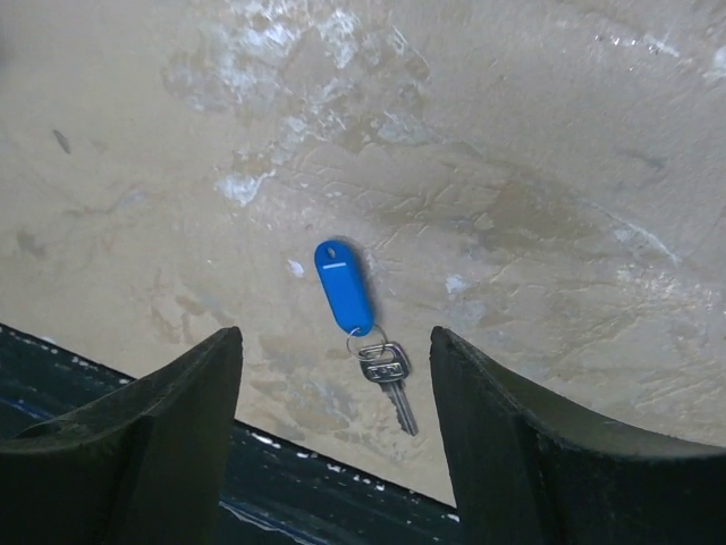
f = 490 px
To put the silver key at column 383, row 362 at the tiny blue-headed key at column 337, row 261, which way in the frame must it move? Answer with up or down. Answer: up
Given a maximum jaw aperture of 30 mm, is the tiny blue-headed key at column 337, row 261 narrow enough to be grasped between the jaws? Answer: Yes
